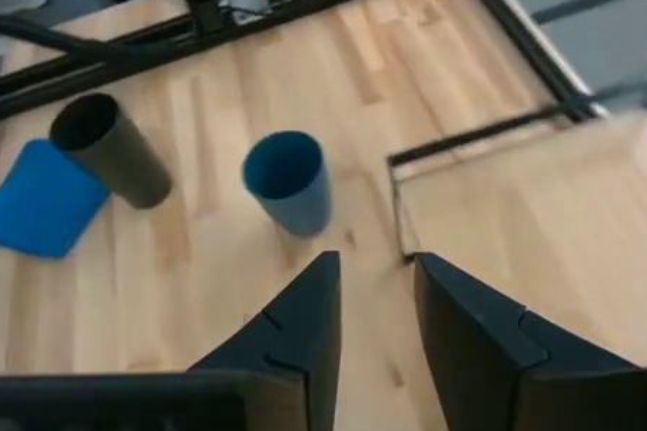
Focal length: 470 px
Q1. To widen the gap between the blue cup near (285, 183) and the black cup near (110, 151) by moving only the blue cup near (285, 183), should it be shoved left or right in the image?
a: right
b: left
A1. a

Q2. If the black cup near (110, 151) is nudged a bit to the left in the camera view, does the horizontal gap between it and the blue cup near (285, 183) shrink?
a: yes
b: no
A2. b

